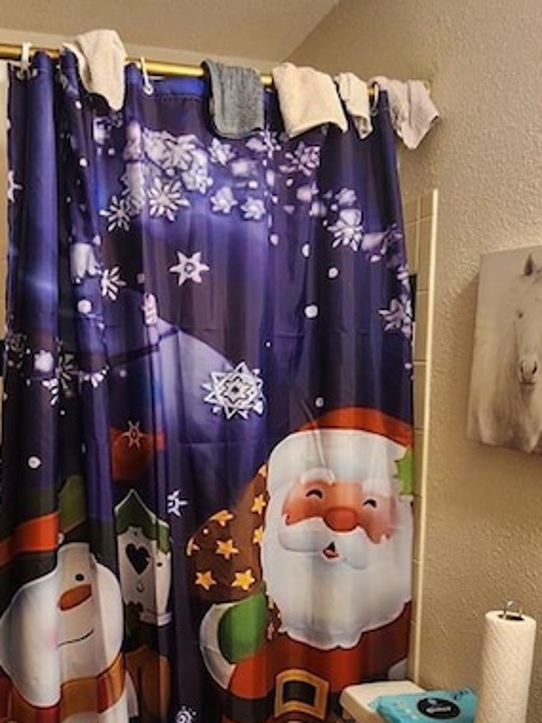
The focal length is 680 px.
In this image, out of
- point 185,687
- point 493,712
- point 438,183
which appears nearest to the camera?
point 493,712

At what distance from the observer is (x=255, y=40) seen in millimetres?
2163

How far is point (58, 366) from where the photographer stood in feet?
4.21

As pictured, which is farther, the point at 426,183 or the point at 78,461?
the point at 426,183

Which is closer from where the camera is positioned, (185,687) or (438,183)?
(185,687)

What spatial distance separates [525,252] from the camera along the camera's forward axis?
51.9 inches

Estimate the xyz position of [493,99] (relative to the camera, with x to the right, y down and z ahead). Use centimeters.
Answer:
(40, -47, 144)

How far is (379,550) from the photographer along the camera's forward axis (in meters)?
1.54

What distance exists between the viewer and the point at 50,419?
125 centimetres

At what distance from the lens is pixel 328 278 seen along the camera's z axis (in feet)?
5.05

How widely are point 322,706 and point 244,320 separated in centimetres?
91

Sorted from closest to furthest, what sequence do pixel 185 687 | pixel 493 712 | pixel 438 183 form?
pixel 493 712
pixel 185 687
pixel 438 183

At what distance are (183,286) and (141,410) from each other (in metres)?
0.26

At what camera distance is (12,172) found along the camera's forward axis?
132cm

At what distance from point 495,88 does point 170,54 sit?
112 centimetres

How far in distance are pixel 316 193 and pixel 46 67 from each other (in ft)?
1.89

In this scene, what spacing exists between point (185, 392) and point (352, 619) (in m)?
0.65

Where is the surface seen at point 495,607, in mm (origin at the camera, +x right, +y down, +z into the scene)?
(450, 507, 1355)

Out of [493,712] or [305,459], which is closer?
[493,712]

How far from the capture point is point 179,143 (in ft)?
4.68

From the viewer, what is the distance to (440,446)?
1.54 meters

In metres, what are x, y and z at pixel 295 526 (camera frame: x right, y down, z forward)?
(0.05, 0.38, 1.49)

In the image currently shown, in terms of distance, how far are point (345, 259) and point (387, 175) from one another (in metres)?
0.20
